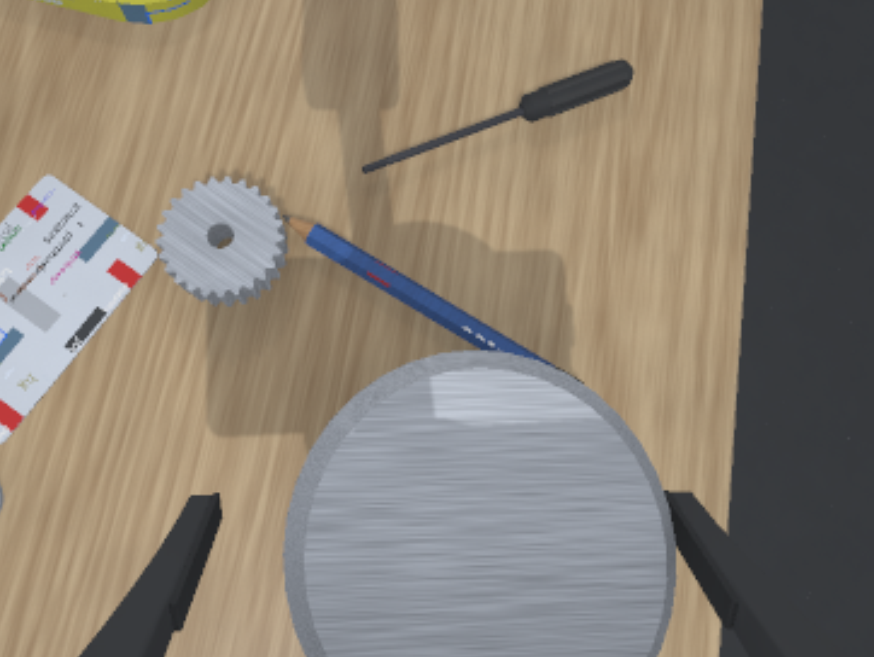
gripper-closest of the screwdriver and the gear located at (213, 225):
The gear.
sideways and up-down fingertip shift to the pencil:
0.004 meters left; 0.006 meters up.
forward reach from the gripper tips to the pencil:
0.107 meters.
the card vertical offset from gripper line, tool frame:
0.001 meters up.
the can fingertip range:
0.017 meters.
